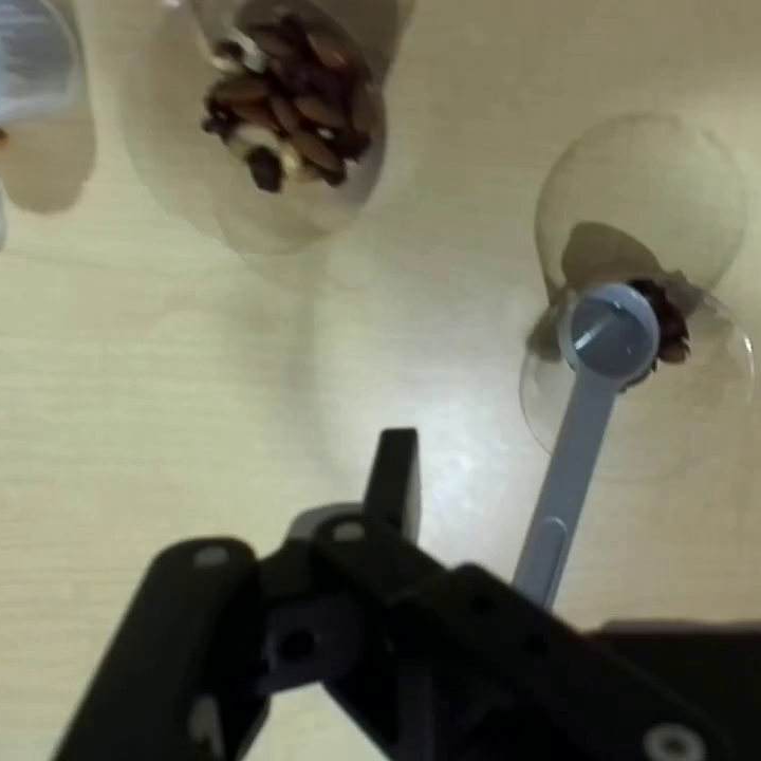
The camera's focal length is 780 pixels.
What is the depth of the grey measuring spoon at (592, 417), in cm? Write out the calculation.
Real size ≈ 11.2 cm
Edge pixels: (569, 552), (616, 283)
Size in pixels = √((616 - 569)² + (552 - 283)²) = 273 px
Depth = focal length · real size / size in pixels = 780 · 11.2 / 273 = 32.0 cm
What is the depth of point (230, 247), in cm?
34.6
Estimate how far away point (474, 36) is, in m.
0.308
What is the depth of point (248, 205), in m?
0.338
